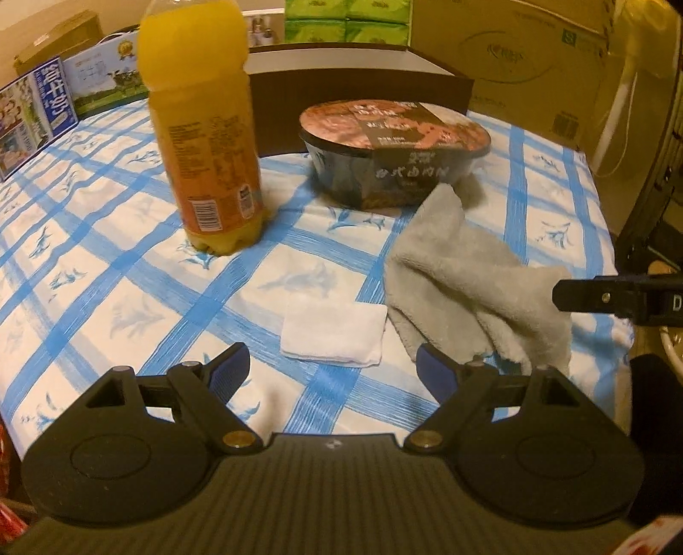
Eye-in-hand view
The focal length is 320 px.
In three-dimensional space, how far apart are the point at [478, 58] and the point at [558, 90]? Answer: about 17.4 centimeters
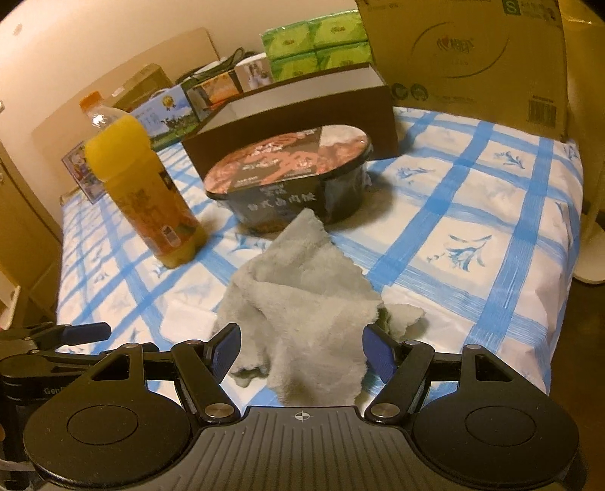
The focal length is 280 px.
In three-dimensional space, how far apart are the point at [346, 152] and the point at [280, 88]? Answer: about 39.2 centimeters
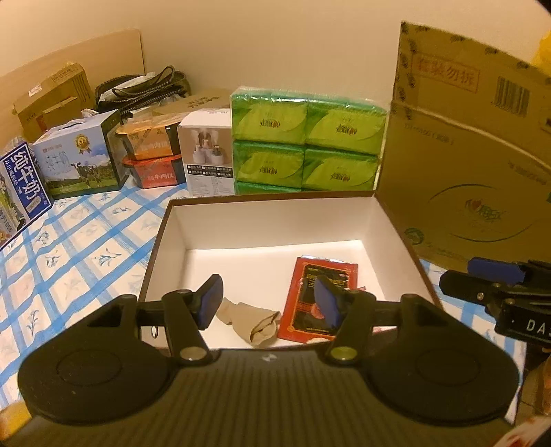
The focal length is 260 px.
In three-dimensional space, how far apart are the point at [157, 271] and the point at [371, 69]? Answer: about 90.9 centimeters
